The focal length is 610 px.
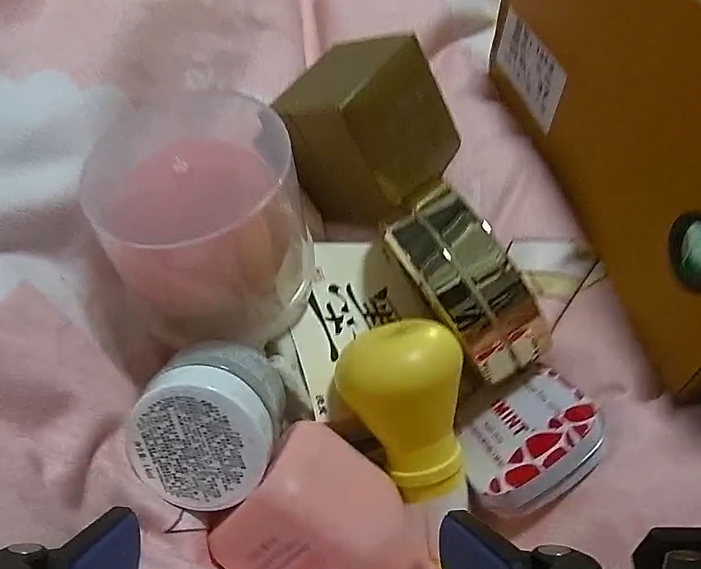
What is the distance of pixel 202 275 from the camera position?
15.9cm

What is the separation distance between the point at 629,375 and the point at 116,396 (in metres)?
0.171

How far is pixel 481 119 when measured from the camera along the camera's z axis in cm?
28.9

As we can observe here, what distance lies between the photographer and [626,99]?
21.4cm

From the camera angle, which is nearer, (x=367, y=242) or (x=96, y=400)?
(x=96, y=400)

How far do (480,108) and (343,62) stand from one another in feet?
0.291

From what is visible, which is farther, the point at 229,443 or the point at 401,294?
the point at 401,294

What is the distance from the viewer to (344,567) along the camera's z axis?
15.0cm

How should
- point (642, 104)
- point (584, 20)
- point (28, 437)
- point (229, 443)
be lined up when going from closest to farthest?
point (28, 437) < point (229, 443) < point (642, 104) < point (584, 20)

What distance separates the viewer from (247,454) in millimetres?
152

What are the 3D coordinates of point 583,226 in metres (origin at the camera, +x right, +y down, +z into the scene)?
(0.100, -0.027, 0.250)

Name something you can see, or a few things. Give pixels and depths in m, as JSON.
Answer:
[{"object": "grey jar", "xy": [203, 437], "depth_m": 0.151}, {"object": "pink sponge", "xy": [195, 215], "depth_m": 0.156}, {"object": "red-patterned tin", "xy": [532, 445], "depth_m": 0.183}, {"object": "gold cube box", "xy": [368, 132], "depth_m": 0.219}, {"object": "pink tube", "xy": [335, 543], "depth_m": 0.150}, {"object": "yellow-capped bottle", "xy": [401, 395], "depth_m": 0.175}]

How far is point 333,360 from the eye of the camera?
19.8 centimetres

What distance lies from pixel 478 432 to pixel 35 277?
0.146m

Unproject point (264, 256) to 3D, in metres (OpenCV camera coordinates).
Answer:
(-0.023, -0.008, 0.167)

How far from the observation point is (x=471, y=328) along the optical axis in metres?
0.187

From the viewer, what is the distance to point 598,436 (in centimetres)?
17.7

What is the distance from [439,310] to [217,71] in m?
0.139
